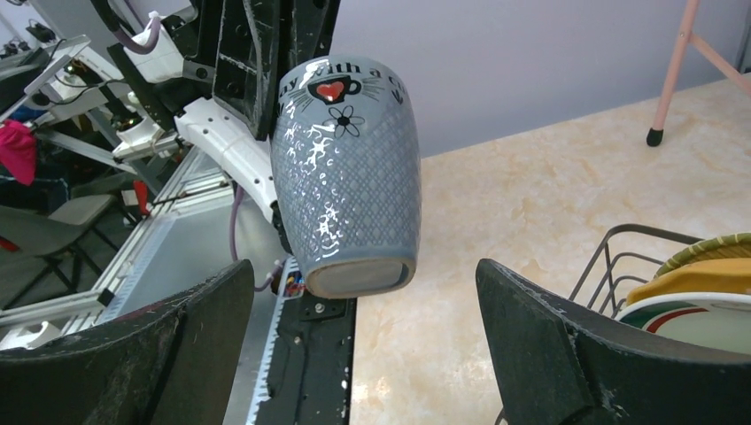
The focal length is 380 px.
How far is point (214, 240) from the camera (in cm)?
78.2
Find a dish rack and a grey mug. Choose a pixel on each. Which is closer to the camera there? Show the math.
Dish rack: at (611, 281), depth: about 44.8 cm
Grey mug: at (345, 150), depth: about 13.9 cm
Depths: 13.9 < 44.8
Answer: grey mug
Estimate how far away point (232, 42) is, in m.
0.182
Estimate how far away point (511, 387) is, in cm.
11.2
